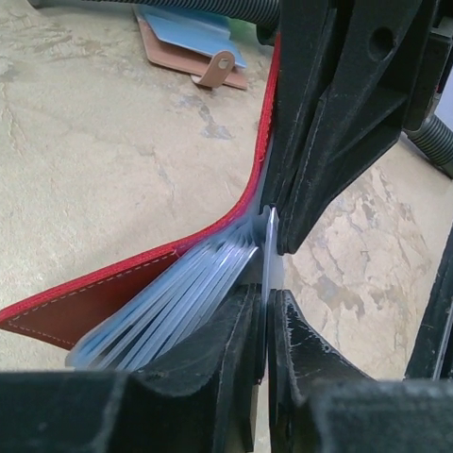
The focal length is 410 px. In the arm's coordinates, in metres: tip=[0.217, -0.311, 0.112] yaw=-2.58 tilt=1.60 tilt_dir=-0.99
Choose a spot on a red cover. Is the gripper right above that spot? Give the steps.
Red cover: at (58, 313)
Where the gripper would land: (265, 295)
Error right in the picture ~ -0.063 m
Error up in the picture ~ -0.016 m
Picture right, in the arm's axes = (cos(yaw), sin(yaw)) = (cos(-2.58), sin(-2.58)) = (-0.846, -0.533)
Picture up, in the arm's axes = (-sin(yaw), cos(yaw)) = (0.533, -0.846)
Move = error right * picture right + error up * picture up = -0.063 * (-0.846, -0.533) + (-0.016) * (0.533, -0.846) = (0.045, 0.047) m
New position = tip + move = (0.217, -0.311) + (0.045, 0.047) = (0.262, -0.264) m
Distance to move = sqrt(0.045**2 + 0.047**2) = 0.065 m
Lined up (within 0.02 m)? 0.065 >= 0.02, so no
